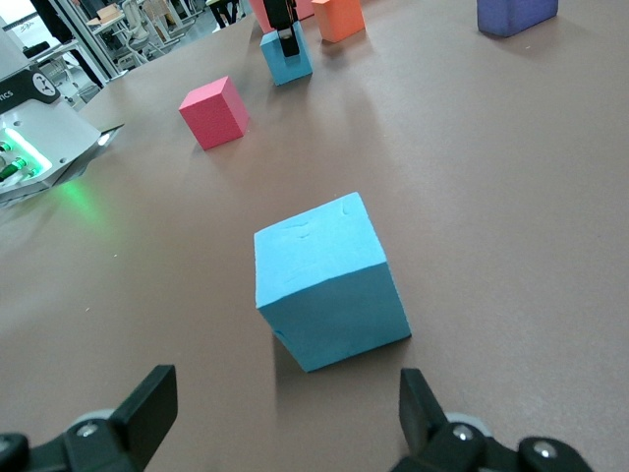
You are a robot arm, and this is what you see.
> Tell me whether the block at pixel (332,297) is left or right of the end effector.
right
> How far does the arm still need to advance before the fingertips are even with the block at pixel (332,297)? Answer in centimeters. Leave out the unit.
1.5
